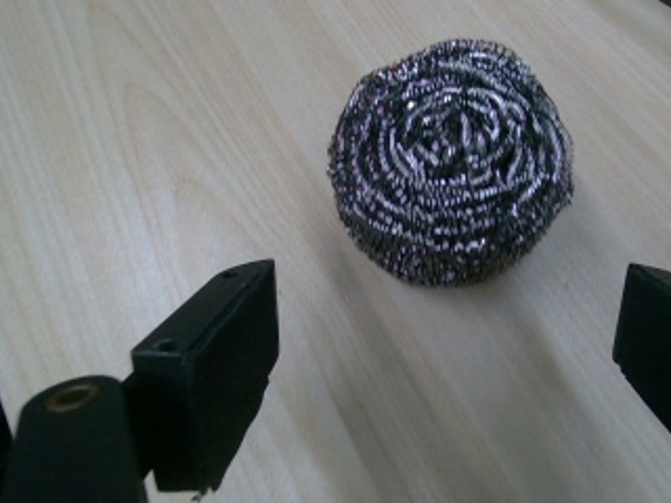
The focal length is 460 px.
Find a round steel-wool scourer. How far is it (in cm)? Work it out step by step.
Location: (449, 149)
Endpoints: (341, 212), (558, 119)
Span in pixels = √((558 − 341)² + (212 − 119)²) = 236 px
True span ≈ 5.5 cm
Depth = focal length × true span / span in pixels = 460 × 5.5 / 236 = 10.7 cm
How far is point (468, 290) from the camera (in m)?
0.13
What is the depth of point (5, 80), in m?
0.16
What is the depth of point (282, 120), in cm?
14.9
